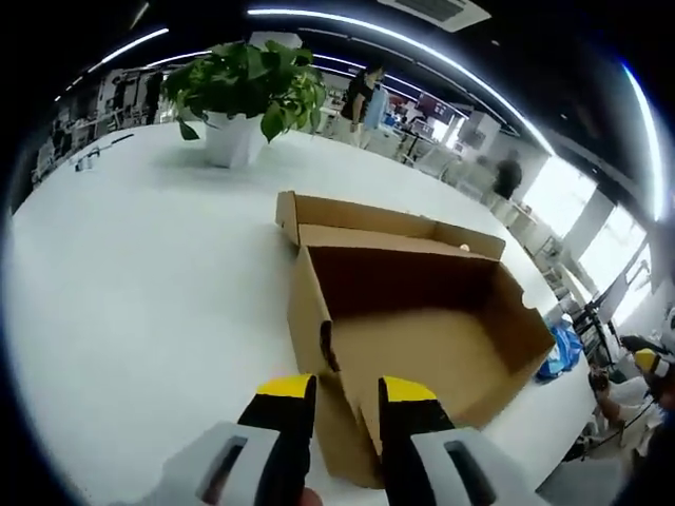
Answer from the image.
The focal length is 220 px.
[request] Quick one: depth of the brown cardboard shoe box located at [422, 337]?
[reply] 24.1 cm
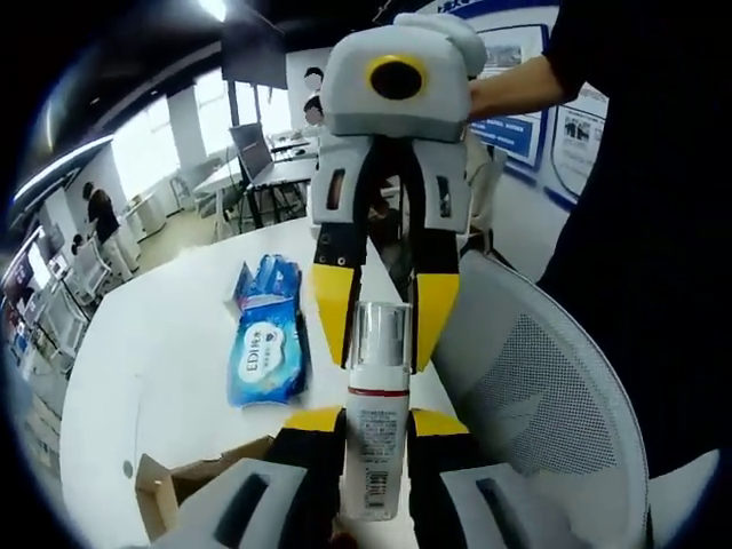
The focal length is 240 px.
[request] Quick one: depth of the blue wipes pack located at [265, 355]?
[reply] 31.8 cm
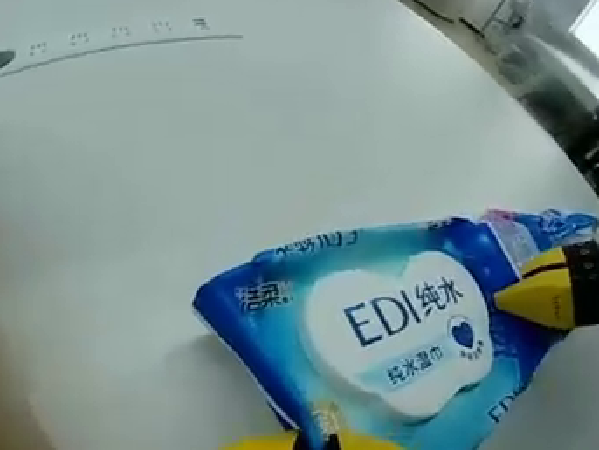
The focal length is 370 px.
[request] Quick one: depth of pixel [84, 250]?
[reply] 16.4 cm
